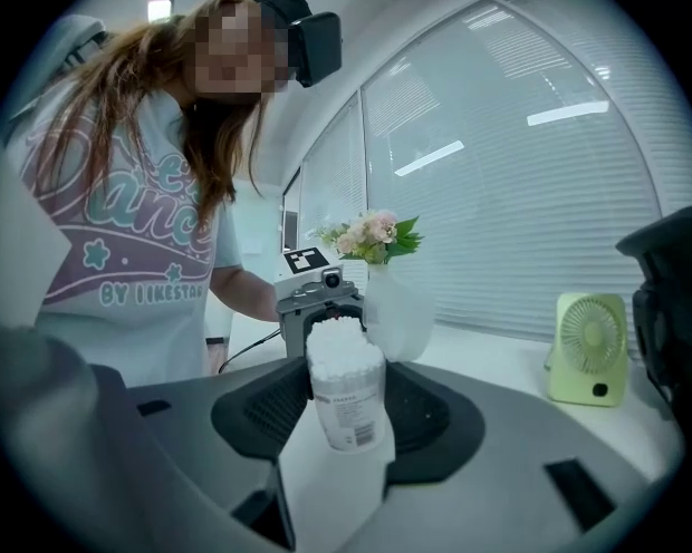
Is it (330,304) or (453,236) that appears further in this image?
(453,236)

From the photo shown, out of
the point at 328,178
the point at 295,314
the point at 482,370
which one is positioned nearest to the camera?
the point at 295,314

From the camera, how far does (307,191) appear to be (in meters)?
1.69

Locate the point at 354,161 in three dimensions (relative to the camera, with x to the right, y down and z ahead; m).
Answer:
(0.057, -0.773, 1.001)

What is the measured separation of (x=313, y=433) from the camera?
0.17 meters

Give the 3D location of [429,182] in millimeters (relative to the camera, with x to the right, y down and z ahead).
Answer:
(333, -380, 588)

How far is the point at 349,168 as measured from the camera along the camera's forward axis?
40.98 inches

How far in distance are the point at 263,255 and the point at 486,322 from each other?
2742 mm

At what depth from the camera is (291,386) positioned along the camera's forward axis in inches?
2.97

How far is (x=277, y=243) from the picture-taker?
8.433ft

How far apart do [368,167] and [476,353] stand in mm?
1011

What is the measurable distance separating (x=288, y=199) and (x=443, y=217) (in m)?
2.52

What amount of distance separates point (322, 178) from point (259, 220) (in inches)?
61.03

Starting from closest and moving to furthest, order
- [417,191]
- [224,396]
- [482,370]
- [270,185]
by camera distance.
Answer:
[224,396], [482,370], [417,191], [270,185]

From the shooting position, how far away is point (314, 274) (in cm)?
22.0

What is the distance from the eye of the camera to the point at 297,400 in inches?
3.12

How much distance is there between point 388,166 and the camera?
29.76 inches

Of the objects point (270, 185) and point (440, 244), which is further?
point (270, 185)

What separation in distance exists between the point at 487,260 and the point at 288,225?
260.8 cm

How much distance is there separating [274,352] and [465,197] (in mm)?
766

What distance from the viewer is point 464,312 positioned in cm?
49.0

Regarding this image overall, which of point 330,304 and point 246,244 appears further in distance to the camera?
point 246,244

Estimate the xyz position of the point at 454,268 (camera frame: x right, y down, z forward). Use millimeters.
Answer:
(376, -31, 524)
